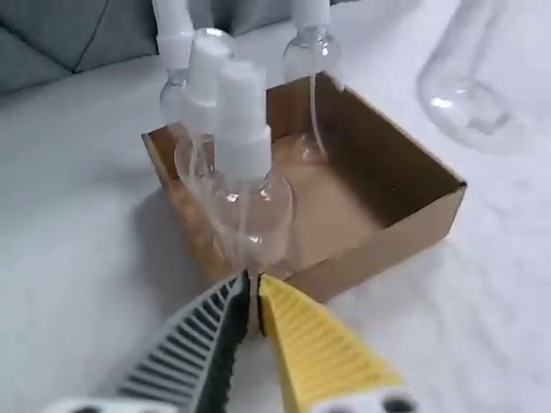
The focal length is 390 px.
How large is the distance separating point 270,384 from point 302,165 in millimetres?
173

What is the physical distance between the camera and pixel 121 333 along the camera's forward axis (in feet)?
0.796

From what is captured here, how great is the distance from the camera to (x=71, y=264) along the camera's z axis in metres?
0.279

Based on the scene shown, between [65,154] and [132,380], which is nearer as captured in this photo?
[132,380]

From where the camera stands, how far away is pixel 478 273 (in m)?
0.232

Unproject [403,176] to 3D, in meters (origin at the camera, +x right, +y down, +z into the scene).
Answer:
(0.090, -0.022, 0.276)

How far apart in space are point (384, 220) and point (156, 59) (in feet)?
1.049

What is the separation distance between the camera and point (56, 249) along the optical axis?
0.289 m

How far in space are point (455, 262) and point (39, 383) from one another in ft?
0.853

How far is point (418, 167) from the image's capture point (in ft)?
0.843

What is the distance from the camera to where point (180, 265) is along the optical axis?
0.269 metres

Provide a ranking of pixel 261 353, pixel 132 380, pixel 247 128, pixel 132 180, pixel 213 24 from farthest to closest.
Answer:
pixel 213 24
pixel 132 180
pixel 261 353
pixel 247 128
pixel 132 380

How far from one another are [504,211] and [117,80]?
1.266 ft

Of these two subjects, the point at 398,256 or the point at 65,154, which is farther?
the point at 65,154

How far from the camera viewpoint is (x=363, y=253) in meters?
0.220

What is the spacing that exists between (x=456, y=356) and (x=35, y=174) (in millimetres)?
356

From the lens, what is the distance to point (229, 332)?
106mm

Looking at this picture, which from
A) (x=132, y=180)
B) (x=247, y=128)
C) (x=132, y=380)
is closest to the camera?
(x=132, y=380)

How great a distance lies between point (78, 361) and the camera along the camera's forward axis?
236 millimetres

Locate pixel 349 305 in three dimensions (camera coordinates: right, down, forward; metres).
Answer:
(0.044, 0.058, 0.232)

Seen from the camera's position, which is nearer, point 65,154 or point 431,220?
point 431,220

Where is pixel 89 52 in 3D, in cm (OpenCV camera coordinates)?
(-19.6, -16.2, 40.7)

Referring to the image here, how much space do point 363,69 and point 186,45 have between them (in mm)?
199
